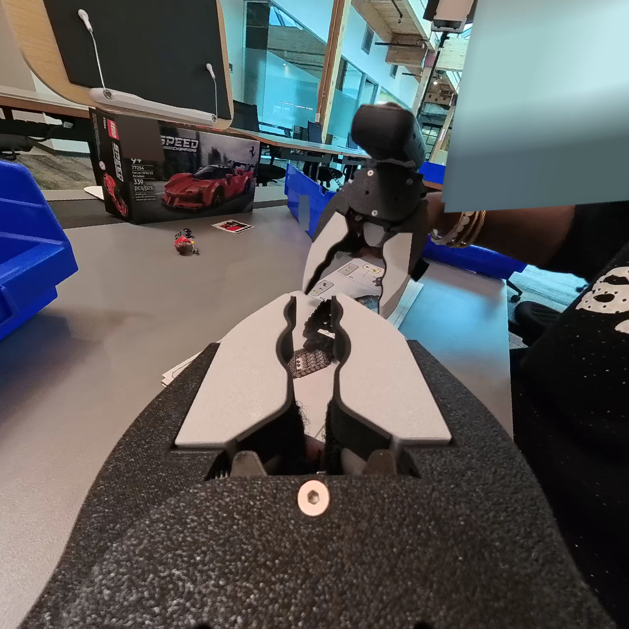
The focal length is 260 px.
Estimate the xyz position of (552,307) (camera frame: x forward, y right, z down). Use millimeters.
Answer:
(2483, 2243, -69)

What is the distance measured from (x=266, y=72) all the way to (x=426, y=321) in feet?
20.523

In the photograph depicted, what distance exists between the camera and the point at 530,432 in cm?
22.0

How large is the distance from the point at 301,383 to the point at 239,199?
48.3cm

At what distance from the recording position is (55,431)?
152 mm

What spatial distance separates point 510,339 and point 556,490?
357 millimetres

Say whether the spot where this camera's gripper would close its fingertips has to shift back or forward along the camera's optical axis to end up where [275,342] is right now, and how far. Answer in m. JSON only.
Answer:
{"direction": "back", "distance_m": 0.049}

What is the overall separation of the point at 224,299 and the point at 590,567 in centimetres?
33.2

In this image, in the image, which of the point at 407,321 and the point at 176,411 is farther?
the point at 407,321

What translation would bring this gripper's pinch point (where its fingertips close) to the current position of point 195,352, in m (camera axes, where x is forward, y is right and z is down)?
(0.079, -0.101, 0.040)

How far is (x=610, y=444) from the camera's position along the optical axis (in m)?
0.169

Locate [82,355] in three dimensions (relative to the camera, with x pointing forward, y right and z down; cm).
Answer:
(19.8, -17.5, 3.1)

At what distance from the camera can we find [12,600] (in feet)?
0.331

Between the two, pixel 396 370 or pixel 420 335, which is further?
pixel 420 335

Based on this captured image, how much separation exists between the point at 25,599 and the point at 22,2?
0.586 meters

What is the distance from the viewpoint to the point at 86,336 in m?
0.214

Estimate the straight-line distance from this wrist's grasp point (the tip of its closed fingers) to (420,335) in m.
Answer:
0.212

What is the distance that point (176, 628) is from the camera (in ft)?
0.120

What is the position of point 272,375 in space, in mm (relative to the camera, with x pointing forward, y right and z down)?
(81, -13, 19)

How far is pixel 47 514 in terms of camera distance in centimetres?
12.3

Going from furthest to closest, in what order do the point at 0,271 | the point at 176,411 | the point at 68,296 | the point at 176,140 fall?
the point at 176,140 > the point at 68,296 > the point at 0,271 > the point at 176,411

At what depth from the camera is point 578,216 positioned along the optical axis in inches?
12.20

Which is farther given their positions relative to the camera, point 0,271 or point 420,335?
point 420,335

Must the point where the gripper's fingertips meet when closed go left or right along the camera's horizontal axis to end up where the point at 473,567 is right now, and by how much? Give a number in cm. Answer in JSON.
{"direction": "right", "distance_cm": 2.5}

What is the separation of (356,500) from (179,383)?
5.9 centimetres

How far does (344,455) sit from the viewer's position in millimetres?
174

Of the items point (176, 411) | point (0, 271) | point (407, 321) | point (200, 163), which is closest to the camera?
point (176, 411)
